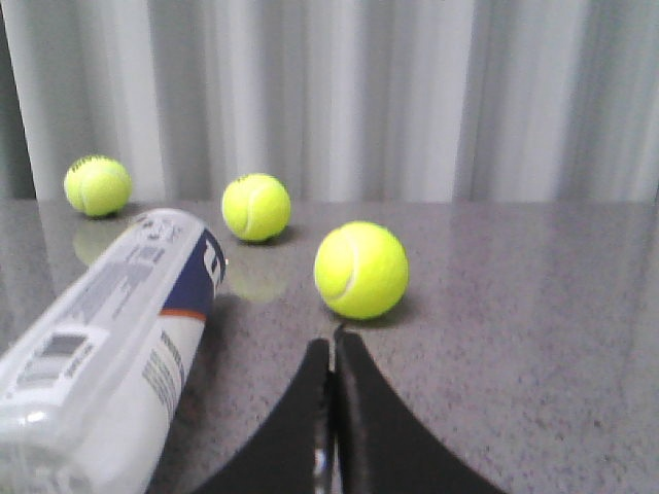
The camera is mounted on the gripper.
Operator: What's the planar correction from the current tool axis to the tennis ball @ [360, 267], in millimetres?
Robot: Move 18 millimetres to the right and 64 millimetres down.
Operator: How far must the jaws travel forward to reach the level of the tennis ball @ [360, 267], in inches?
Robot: 8.0 inches forward.
